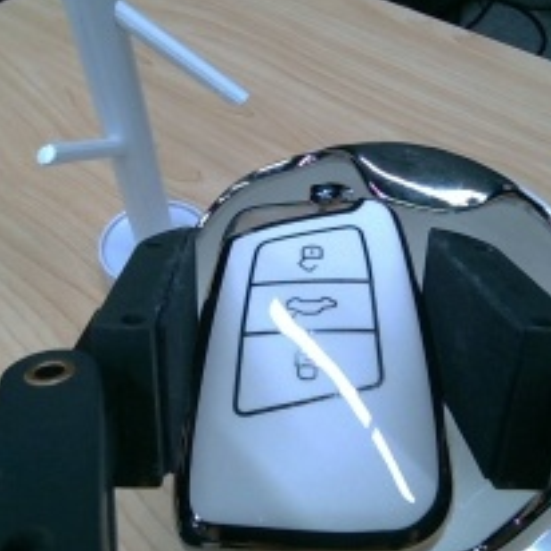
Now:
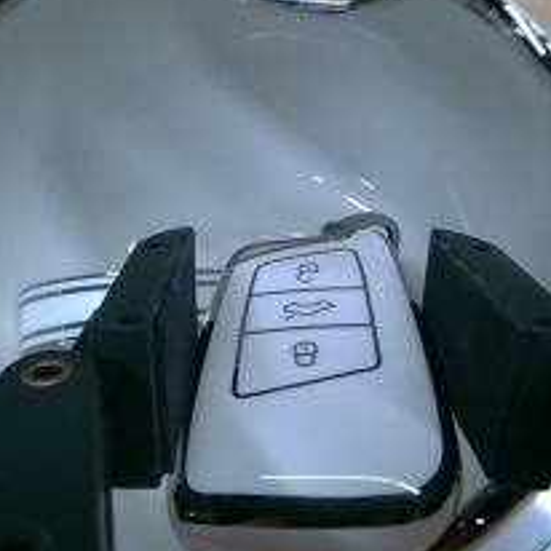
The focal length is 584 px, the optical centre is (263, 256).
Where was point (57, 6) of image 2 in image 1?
[265, 191]
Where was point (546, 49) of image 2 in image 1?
out of view
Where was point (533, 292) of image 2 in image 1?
on the gripper
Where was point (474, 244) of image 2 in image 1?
on the gripper
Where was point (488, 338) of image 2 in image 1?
on the gripper
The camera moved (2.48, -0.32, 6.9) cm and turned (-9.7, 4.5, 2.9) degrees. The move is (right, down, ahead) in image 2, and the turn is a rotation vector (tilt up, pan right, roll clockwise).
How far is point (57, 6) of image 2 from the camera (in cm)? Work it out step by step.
In image 1: (265, 191)
Lens distortion: small
Without the rotation = (265, 191) rotated by (9.7, -4.5, -2.9) degrees = (212, 89)
Parallax in x = 212 - 57 = 155 px
Pixels from centre = 212 - 263 = -51 px
Depth = (focal length · move right - pixels from centre · move ahead) / parallax = (584 · 2.48 - (-51) · 6.9) / 155 = (1448.32 - (-351.9)) / 155 = 1800.22 / 155 = 11.6 cm
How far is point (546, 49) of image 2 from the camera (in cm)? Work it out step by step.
In image 1: out of view, so can't triangulate
Depth by eye ≈ 9.4 cm
